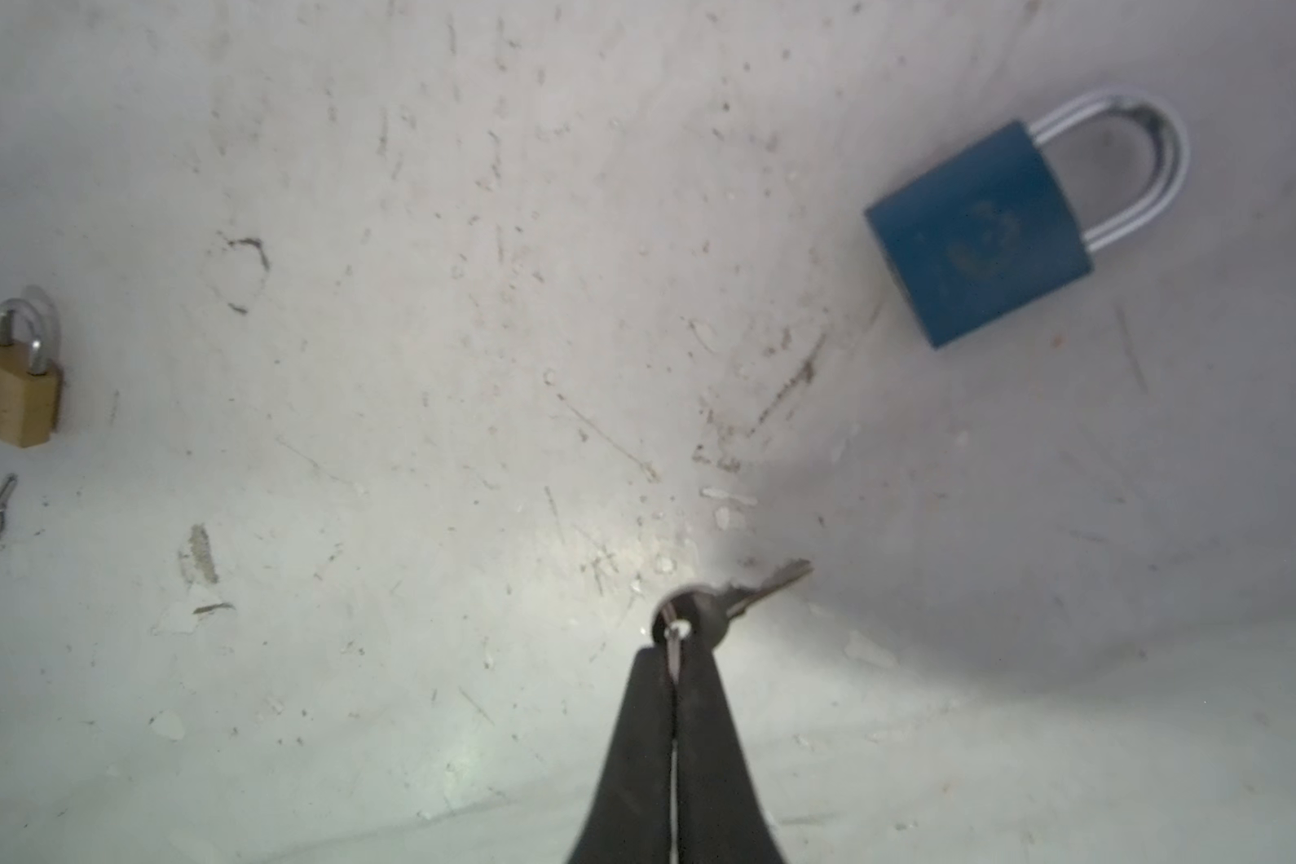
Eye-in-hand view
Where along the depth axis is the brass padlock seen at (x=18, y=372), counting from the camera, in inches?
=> 6.6
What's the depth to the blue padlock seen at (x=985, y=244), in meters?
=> 0.084
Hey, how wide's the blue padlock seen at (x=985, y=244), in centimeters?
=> 2.4
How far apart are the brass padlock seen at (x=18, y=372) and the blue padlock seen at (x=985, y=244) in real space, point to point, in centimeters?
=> 26.2
